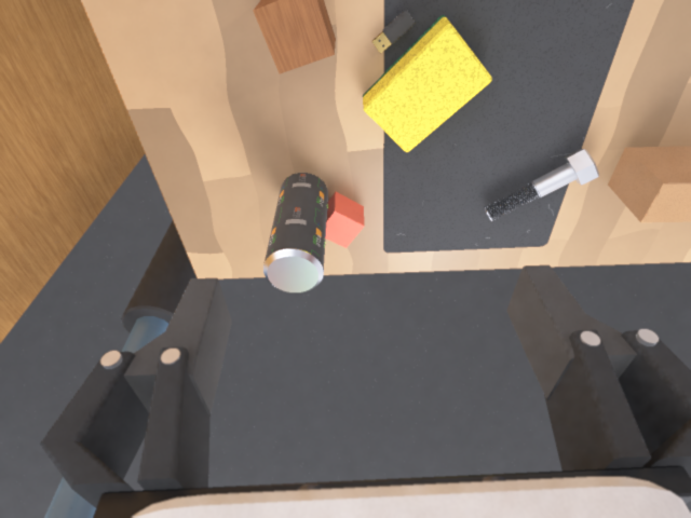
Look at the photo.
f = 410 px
the box @ (x=654, y=182) range from camera (mm)	379
the USB stick @ (x=393, y=31) depth from viewpoint (mm)	341
the can @ (x=298, y=234) depth estimate (mm)	358
3D dist the block @ (x=296, y=31) to the USB stick @ (x=393, y=31) (mm)	86
